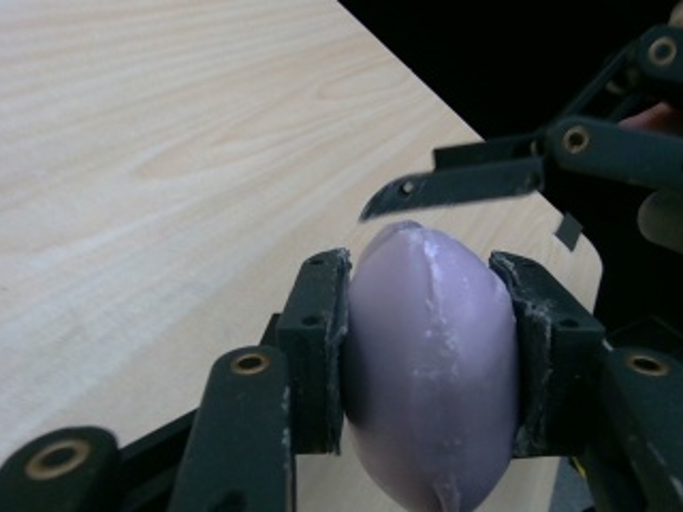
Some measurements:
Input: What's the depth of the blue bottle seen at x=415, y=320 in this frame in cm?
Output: not in frame
Input: How far away from the viewer does the surface at x=338, y=161 sit in cm?
Output: 30.3 cm
Input: Give the pixel coordinates of the purple soap bar.
Output: x=432, y=368
Input: Estimate, in the real 3D scene, the distance from the surface at x=231, y=88 to the surface at x=280, y=274. Report lengths in cm.
Output: 13.4 cm
